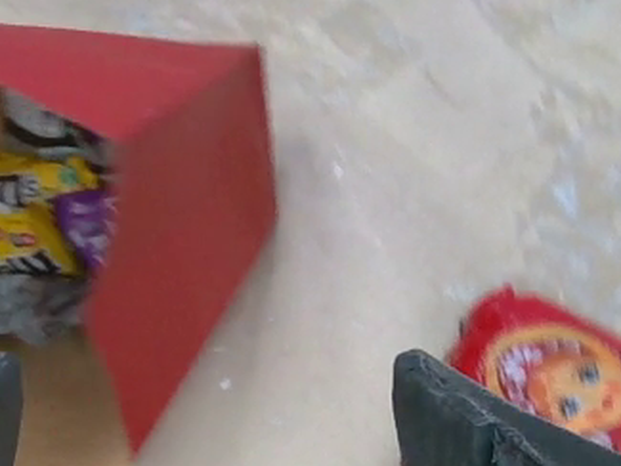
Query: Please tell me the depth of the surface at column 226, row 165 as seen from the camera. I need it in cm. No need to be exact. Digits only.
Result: 36
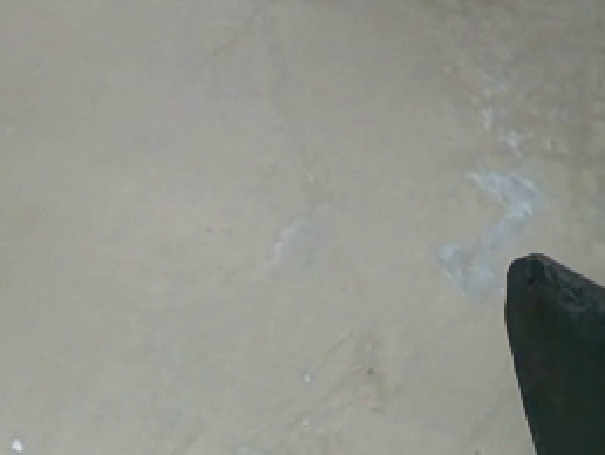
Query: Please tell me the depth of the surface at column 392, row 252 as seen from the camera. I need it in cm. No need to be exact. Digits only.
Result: 42
